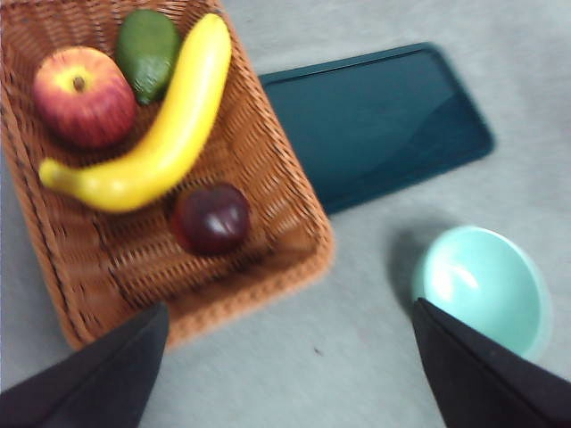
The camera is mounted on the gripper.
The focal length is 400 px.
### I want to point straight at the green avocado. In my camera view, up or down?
up

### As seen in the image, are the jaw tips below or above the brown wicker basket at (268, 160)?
below

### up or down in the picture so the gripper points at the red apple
up

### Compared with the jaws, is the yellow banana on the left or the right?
left

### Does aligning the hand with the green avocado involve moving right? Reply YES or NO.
NO

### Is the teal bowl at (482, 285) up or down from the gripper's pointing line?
down

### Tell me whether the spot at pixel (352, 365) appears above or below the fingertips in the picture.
below

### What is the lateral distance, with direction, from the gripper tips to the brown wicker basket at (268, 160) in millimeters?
left 21 millimeters

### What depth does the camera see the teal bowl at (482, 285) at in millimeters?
416 millimeters

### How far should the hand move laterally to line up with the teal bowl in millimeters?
right 193 millimeters

